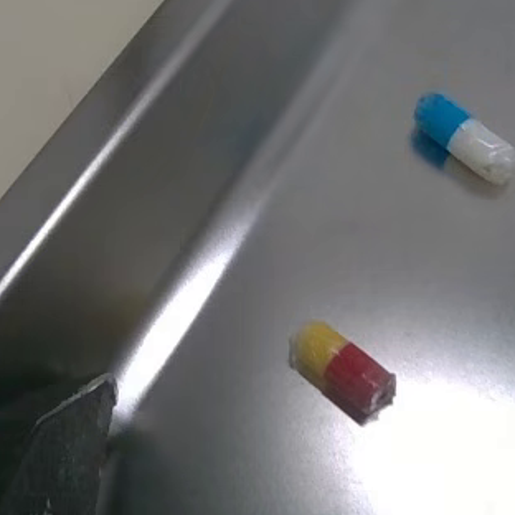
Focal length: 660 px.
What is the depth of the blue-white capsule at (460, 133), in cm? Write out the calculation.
Physical size: about 2.3 cm
Opposite edges: (418, 101), (512, 174)
Size in the image = sqrt((512 - 418)^2 + (174 - 101)^2) = 119 px
Distance from the camera = focal length * physical size / size in the image = 660 * 2.3 / 119 = 12.8 cm
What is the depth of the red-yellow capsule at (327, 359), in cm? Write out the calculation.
Physical size: about 1.9 cm
Opposite edges: (295, 334), (386, 405)
Size in the image = sqrt((386 - 295)^2 + (405 - 334)^2) = 115 px
Distance from the camera = focal length * physical size / size in the image = 660 * 1.9 / 115 = 10.9 cm
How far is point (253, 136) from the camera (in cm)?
13.0
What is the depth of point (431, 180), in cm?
12.6
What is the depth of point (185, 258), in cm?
12.1
